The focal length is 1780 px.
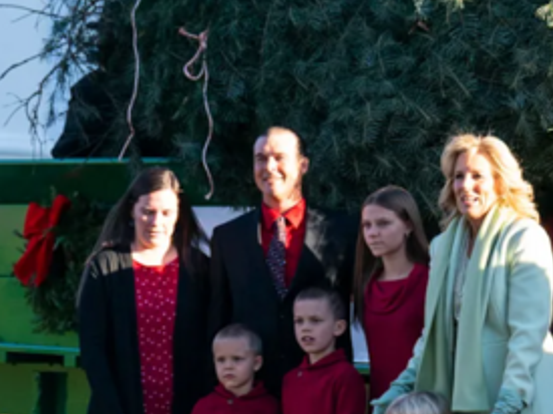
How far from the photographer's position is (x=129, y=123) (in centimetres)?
700

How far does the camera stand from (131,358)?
245 inches

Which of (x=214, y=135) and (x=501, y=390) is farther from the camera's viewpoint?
(x=214, y=135)

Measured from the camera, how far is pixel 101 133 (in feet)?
24.9

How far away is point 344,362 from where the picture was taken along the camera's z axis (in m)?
5.99

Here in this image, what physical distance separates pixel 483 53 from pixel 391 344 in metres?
1.03

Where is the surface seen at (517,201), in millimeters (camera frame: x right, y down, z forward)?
(770, -16, 5668)

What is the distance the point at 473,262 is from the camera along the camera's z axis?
5663 millimetres

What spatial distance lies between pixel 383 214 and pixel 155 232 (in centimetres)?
86

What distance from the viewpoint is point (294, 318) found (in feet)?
19.9

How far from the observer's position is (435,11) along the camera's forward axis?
598cm

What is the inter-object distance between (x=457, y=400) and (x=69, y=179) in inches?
95.3

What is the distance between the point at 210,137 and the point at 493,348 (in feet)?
4.95

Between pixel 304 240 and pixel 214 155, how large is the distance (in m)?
0.76

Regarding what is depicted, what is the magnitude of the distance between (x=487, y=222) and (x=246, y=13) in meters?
1.39

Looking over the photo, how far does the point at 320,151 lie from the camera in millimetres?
6297

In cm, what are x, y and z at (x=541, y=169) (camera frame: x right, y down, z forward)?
(90, -13, 603)

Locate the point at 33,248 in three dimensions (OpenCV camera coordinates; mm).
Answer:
(-1037, 176, 7567)

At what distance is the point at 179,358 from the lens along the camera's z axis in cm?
627
